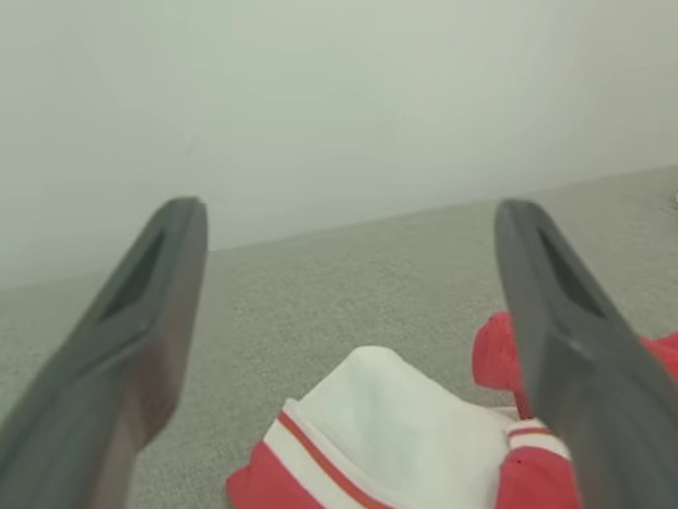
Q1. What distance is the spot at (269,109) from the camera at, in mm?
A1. 581 mm

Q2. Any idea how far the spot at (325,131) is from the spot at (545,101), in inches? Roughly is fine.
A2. 10 in

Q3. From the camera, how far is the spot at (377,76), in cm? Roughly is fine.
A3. 61 cm

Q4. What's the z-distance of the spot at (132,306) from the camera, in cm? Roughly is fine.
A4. 9 cm

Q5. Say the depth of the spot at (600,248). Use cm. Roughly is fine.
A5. 46 cm

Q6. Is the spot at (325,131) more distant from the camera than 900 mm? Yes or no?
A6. no

